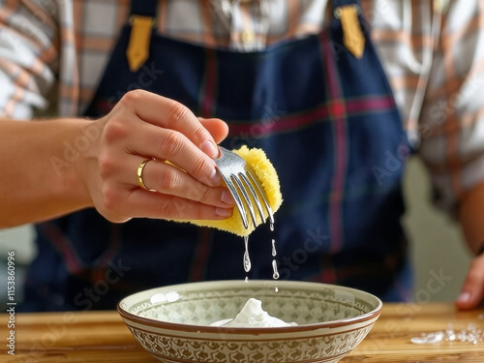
**Measure the width of the metal fork near column 243, row 186 from the image. (in millimetres) Number only.**
21

**Judging by the image, how wide do you think the yellow sponge near column 267, row 185 is in millimetres? Number only.**
57

**longest dimension the bowl rim near column 250, row 329
(in millimetres) Number only.**
168

**What depth does the camera see the metal fork near column 243, row 186 at in millimetres? Number only.**
660

**Need the gold ring near column 141, row 174's length. (in millimetres) Number only.**
21

